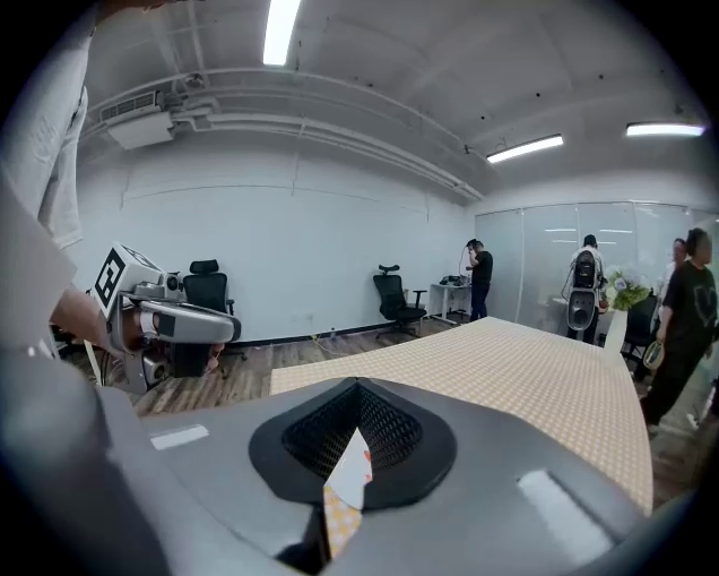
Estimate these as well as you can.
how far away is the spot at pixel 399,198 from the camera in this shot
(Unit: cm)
Somewhere near 274.4 centimeters.

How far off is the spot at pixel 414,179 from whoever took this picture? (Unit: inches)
Looks like 112.6 inches.

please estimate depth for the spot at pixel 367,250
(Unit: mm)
It's roughly 2572 millimeters from the lens.

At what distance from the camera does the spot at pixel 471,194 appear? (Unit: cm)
It's 300.6 centimeters away.

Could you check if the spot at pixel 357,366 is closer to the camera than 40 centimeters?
No.

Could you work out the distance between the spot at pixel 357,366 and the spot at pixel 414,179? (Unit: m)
Somewhere around 3.473 meters.

